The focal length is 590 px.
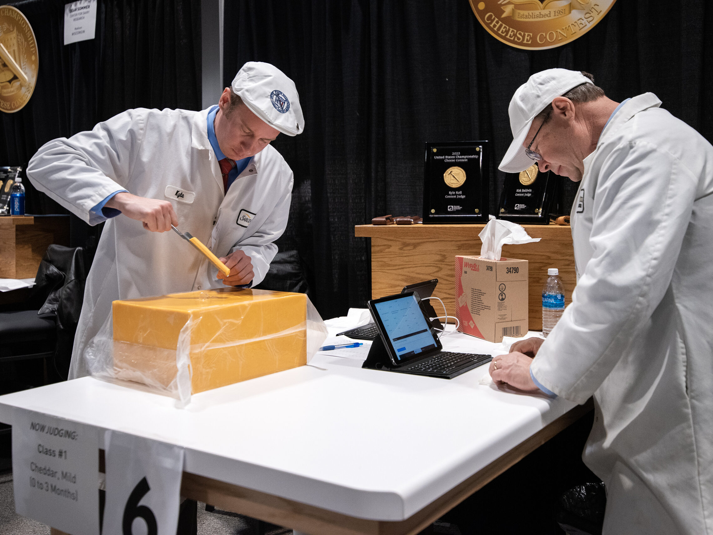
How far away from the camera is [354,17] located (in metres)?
3.10

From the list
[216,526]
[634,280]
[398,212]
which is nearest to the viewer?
[634,280]

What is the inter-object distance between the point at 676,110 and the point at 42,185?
2.36m

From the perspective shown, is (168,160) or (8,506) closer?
(168,160)

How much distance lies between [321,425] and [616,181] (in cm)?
70

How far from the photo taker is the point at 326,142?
3213 mm

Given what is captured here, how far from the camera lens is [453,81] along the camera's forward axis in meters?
2.91

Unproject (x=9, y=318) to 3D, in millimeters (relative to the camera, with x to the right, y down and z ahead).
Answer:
(-1771, 260, 3084)

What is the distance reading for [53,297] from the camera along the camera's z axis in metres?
3.22

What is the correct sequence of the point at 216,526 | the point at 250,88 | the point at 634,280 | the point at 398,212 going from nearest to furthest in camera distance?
the point at 634,280
the point at 250,88
the point at 216,526
the point at 398,212

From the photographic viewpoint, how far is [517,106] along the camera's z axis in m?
1.41

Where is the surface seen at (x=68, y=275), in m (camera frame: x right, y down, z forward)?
(-1.53, 0.04, 3.20)

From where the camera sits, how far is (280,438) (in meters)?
0.92

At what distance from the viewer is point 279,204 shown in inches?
82.1

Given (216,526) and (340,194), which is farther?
(340,194)

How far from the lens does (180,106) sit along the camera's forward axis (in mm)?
3644

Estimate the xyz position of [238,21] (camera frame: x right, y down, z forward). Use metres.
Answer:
(-0.68, -1.42, 3.44)

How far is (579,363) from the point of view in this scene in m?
1.09

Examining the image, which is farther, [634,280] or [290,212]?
[290,212]

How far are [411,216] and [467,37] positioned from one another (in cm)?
91

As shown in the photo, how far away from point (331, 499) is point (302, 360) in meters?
0.71

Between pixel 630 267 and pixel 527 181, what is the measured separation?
1.19 m

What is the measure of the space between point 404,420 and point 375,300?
1.66 ft
